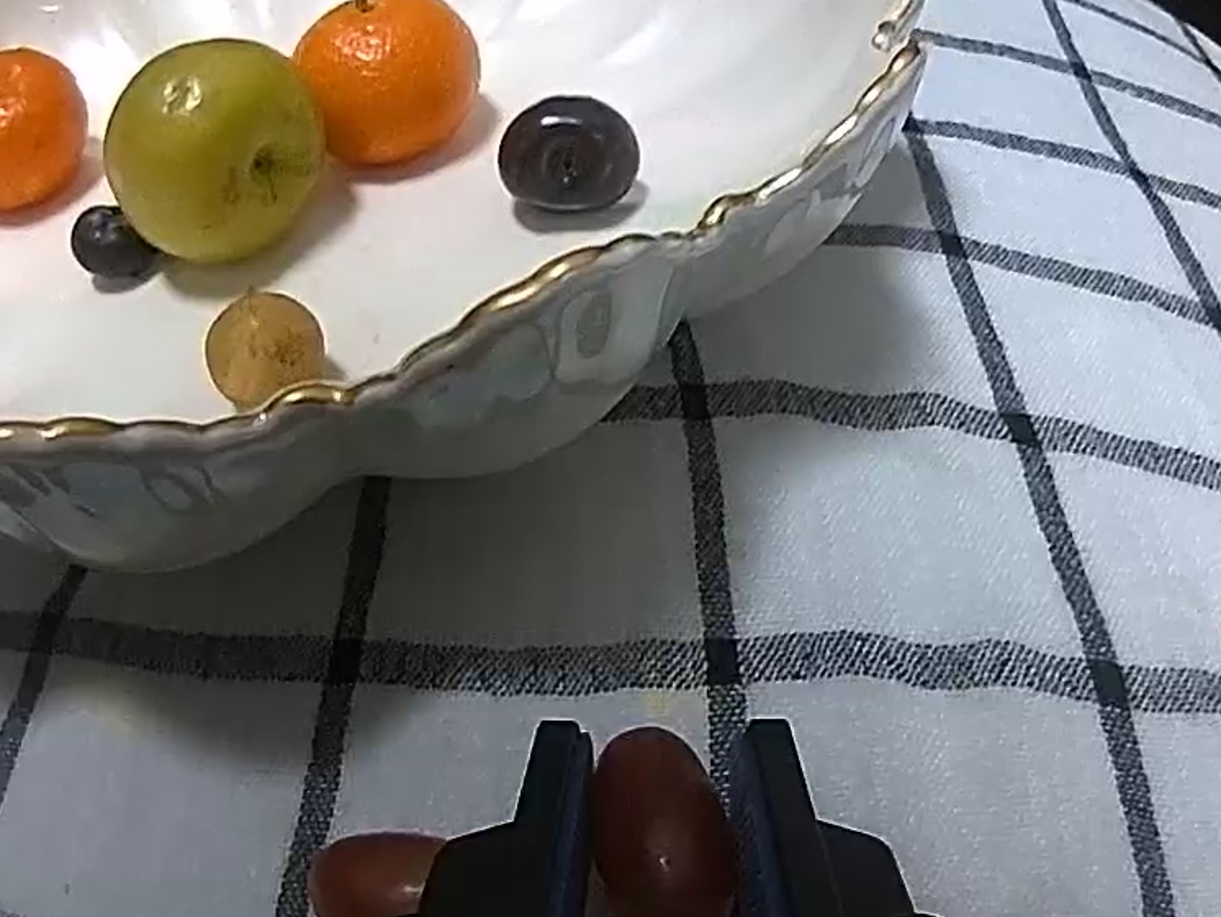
What does the dark berry at (567, 153) measure across? Round it.
=> I'd put it at 3 cm.
Estimate the camera's range to the green fruit at (213, 131). Round it.
=> Around 18 cm.
What's the as-the-crow-flies distance from the green fruit at (213, 131) to the dark berry at (567, 153)? Round it.
=> Straight line: 7 cm.
Give me the depth of the dark berry at (567, 153). Round it.
=> Approximately 20 cm.
